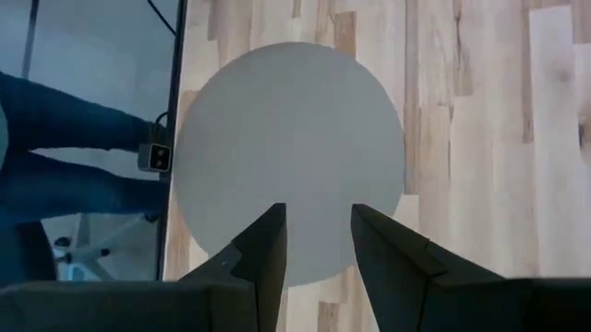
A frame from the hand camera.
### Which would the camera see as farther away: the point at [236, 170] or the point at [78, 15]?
The farther one is the point at [78, 15].

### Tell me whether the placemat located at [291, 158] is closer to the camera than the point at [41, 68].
Yes.

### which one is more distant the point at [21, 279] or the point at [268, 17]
The point at [21, 279] lies farther out.

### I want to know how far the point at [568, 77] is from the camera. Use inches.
14.2 inches.

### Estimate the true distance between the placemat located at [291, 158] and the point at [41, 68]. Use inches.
Looks like 88.6 inches.

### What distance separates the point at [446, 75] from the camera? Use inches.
It's roughly 16.0 inches from the lens.

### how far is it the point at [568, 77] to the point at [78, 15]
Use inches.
Straight line: 94.4 inches.

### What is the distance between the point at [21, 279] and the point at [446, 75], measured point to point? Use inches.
~53.2 inches

